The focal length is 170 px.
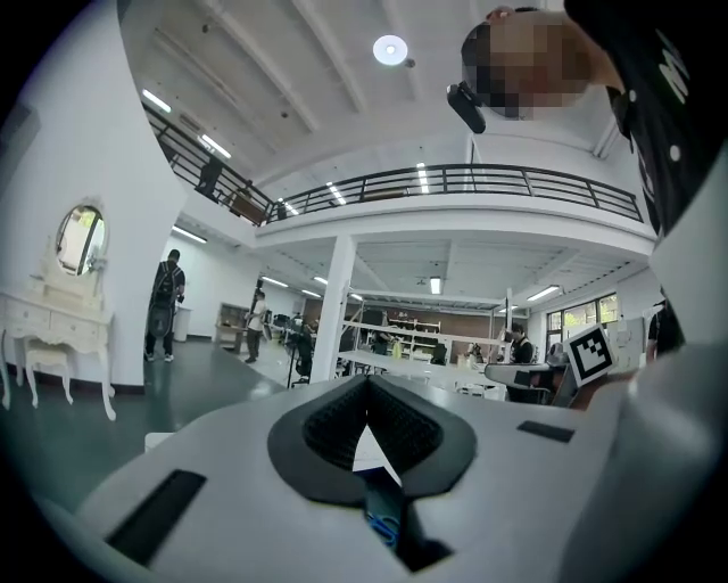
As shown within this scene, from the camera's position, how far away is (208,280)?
335.8cm

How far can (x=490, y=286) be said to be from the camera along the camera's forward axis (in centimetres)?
382.6

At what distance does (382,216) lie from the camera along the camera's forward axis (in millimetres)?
2234

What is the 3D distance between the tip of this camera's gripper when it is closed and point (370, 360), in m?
2.085

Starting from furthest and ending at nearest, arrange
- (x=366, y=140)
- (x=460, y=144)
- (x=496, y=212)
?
(x=460, y=144) → (x=366, y=140) → (x=496, y=212)

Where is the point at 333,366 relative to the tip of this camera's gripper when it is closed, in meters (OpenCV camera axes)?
(-0.431, 0.962, 2.022)

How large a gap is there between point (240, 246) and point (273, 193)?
442.9cm

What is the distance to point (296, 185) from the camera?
6151mm

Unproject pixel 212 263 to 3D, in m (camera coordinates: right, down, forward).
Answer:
(-3.834, -0.641, 3.414)

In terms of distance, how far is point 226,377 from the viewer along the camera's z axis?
6.718 feet

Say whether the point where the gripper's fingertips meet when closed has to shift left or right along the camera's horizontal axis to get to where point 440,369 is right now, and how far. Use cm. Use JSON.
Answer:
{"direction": "right", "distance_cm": 90.9}

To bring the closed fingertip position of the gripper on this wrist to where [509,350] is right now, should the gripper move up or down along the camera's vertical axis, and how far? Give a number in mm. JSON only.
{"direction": "down", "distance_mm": 592}

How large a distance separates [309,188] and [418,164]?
4323 millimetres

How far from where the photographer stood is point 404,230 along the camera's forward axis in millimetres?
2067

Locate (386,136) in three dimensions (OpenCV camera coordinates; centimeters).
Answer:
(43.7, -331.4, 296.6)

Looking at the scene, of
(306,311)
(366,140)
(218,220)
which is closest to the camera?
(218,220)

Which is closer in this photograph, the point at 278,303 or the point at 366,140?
the point at 366,140

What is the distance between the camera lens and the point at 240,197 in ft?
9.846

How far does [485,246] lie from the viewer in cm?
246.5

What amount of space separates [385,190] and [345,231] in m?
1.085

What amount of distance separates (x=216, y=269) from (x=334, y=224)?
11.453ft

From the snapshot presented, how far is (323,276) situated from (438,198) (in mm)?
4188

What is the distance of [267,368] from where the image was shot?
3472mm

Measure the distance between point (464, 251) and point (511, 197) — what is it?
4.085ft

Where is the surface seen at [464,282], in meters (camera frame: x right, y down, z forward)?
(2.486, -0.159, 3.974)

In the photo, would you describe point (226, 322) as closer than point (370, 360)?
No

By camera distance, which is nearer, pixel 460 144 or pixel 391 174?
pixel 391 174
